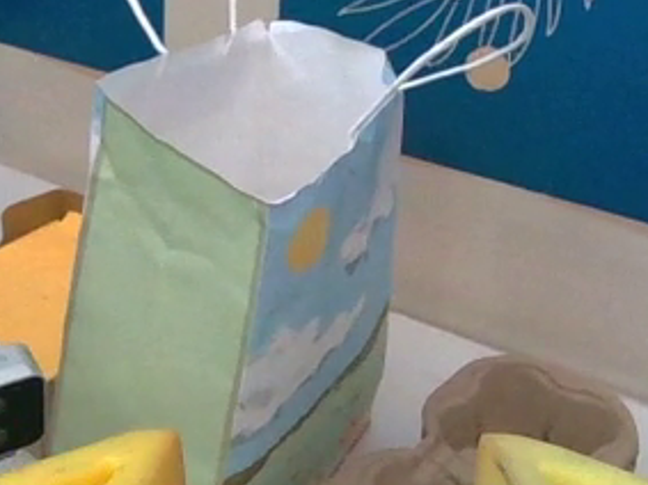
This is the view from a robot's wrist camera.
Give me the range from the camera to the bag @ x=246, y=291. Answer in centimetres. 36.6 cm
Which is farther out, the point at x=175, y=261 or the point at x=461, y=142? the point at x=461, y=142
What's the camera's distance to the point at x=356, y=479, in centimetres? 45.2 cm
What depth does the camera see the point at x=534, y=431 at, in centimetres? 53.7 cm
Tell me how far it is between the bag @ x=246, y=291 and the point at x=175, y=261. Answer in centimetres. 4.1 cm
